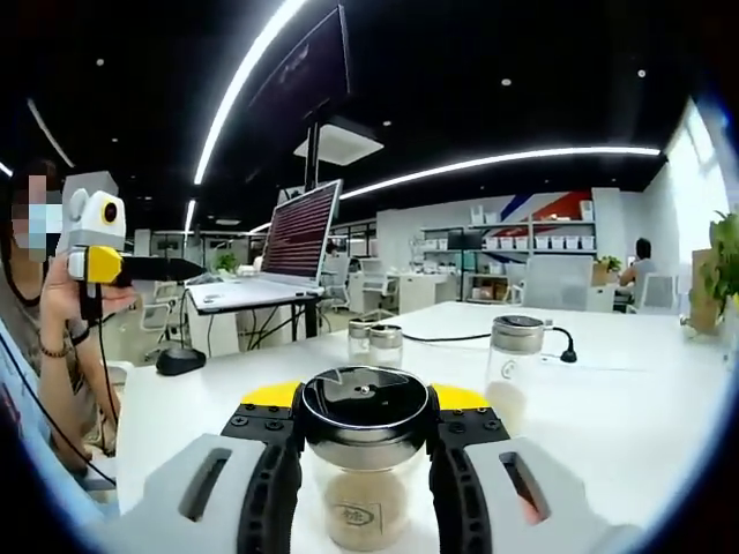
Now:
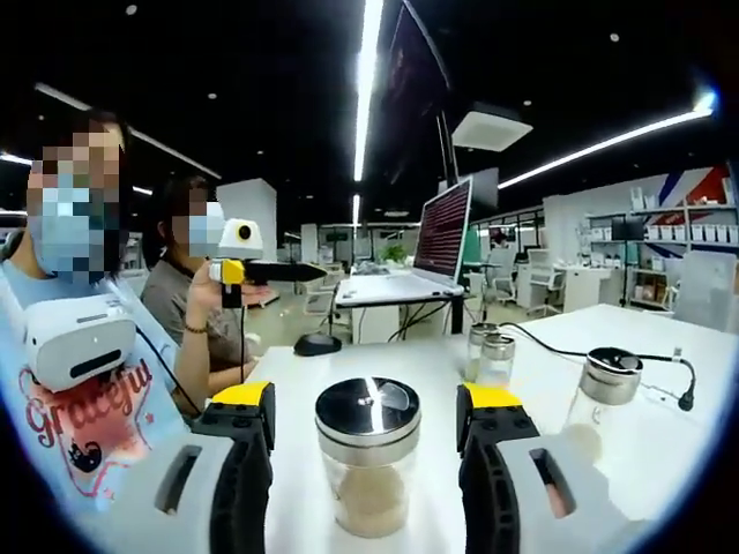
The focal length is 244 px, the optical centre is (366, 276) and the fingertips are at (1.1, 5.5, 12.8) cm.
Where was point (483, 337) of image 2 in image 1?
[365, 330]
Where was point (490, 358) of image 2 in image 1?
[380, 348]
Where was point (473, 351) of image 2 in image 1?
[357, 345]
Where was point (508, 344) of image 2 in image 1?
[396, 332]
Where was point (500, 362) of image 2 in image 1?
[391, 351]
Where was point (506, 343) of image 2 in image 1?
[394, 331]
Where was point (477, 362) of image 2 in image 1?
[365, 355]
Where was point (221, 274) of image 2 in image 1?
[85, 267]
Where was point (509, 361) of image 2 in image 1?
[399, 349]
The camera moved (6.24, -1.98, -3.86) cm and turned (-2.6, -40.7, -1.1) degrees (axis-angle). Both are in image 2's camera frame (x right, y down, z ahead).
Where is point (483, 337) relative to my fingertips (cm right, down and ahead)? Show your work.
Same point in image 1: (365, 330)
Lens distortion: too large to triangulate
Depth ~ 30.5 cm
Right of the camera ~ 16.2 cm
Down from the camera ~ 8.5 cm
From the fingertips = (right, down, depth) - fingertips = (16.2, 8.5, 30.5) - (1.1, 5.5, 12.8) = (15.1, 3.0, 17.7) cm
Between the fingers? no
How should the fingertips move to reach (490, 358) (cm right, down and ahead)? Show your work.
Same point in image 1: (380, 348)
Lens distortion: too large to triangulate
Depth ~ 26.2 cm
Right of the camera ~ 15.2 cm
Down from the camera ~ 10.1 cm
From the fingertips = (right, down, depth) - fingertips = (15.2, 10.1, 26.2) - (1.1, 5.5, 12.8) = (14.1, 4.6, 13.4) cm
Between the fingers? no
